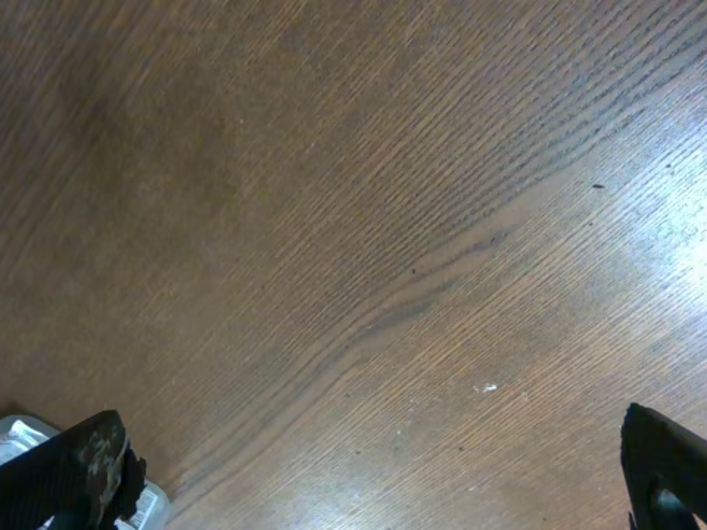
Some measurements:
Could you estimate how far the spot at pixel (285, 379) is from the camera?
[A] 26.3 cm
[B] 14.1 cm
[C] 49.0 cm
[A] 26.3 cm
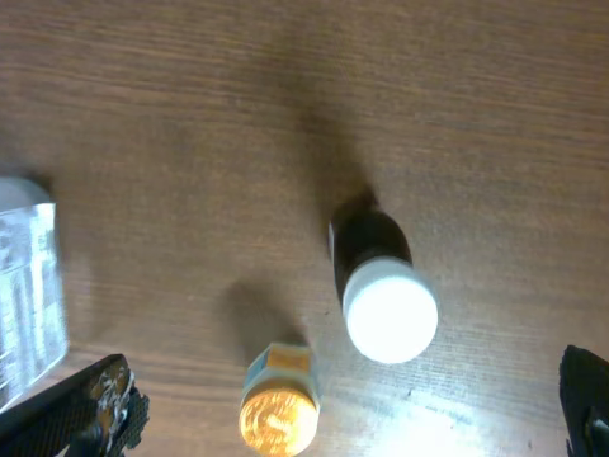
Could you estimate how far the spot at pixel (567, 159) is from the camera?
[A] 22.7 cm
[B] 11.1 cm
[A] 22.7 cm
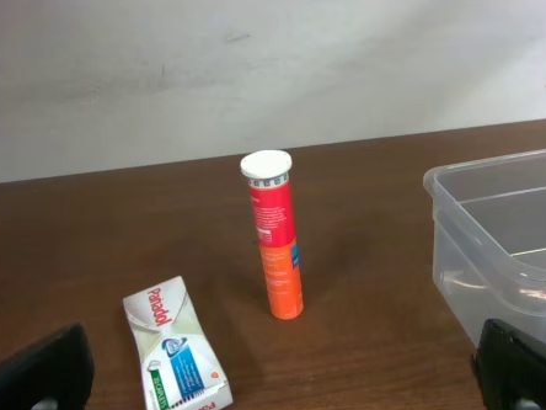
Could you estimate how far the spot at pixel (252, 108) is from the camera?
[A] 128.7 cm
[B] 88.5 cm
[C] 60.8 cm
[C] 60.8 cm
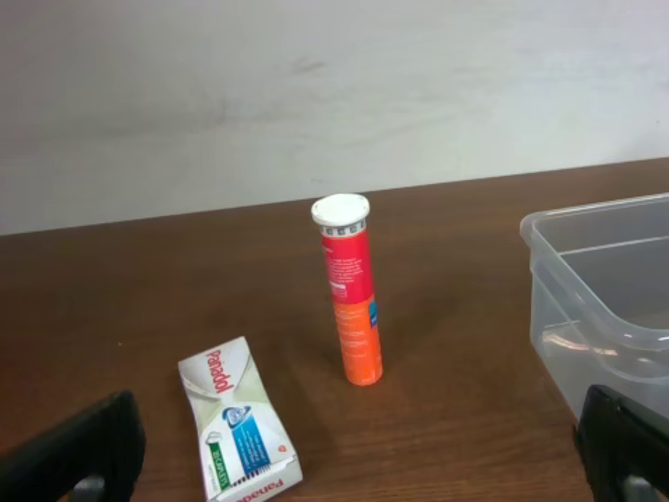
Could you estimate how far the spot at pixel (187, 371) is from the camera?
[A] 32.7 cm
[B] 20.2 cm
[A] 32.7 cm
